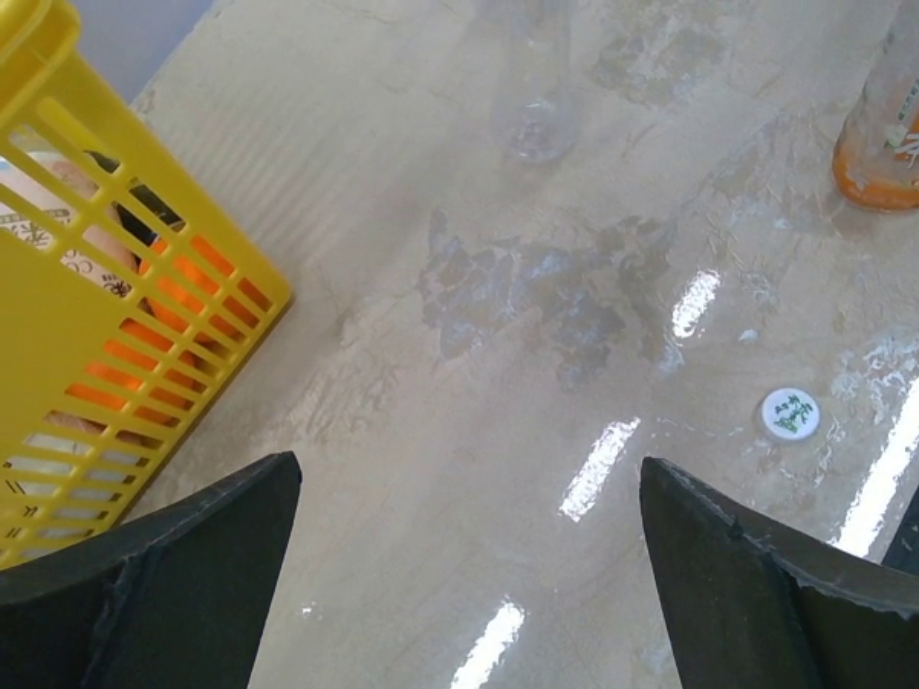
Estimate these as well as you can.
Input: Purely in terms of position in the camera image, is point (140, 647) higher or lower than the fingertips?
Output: Lower
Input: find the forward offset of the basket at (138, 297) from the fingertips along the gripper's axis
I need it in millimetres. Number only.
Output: 166
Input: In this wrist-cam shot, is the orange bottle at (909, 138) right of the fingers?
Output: Yes
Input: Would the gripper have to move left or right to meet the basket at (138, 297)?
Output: left
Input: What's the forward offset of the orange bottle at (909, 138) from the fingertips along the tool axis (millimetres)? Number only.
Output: 195
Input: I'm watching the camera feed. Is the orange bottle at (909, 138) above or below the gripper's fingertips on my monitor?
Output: Above
